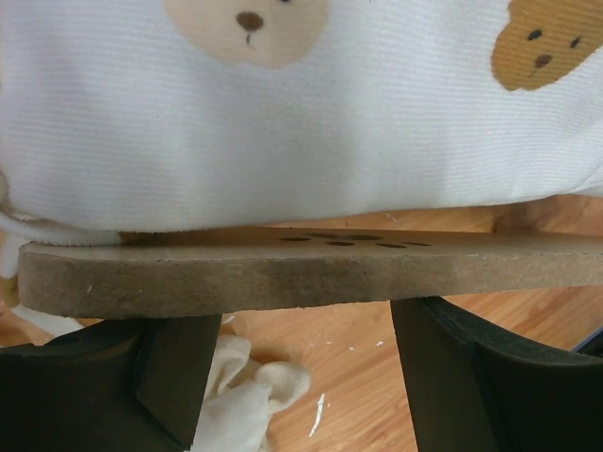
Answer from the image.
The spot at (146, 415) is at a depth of 8.0 centimeters.
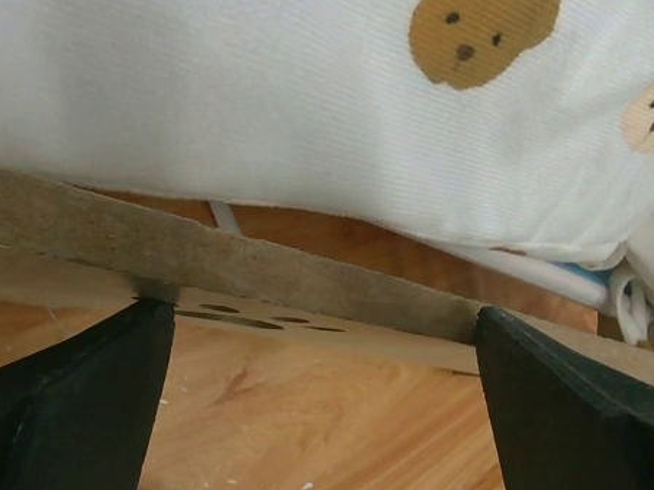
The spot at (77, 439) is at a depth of 9.4 centimeters.
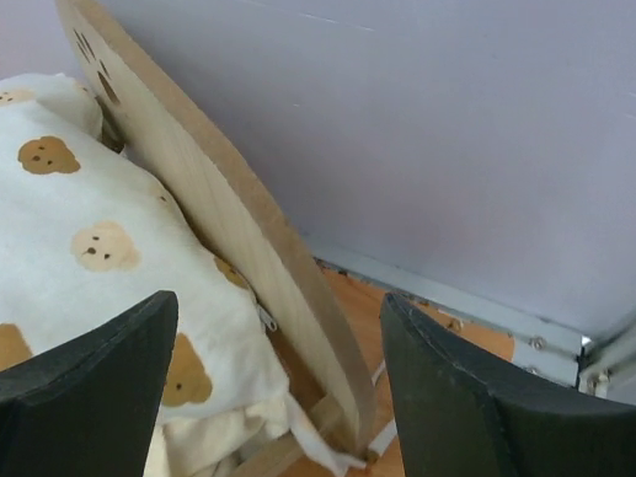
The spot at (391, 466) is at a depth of 37.6 centimeters.
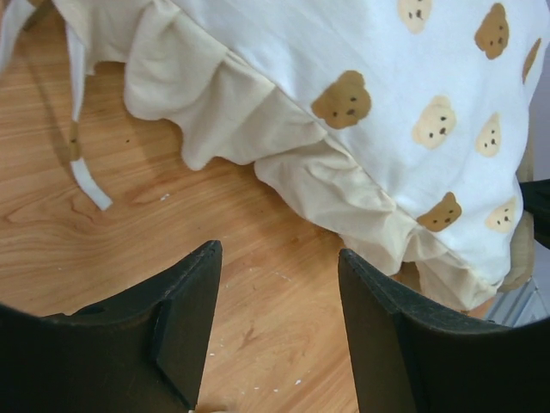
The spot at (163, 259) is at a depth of 28.3 centimeters.
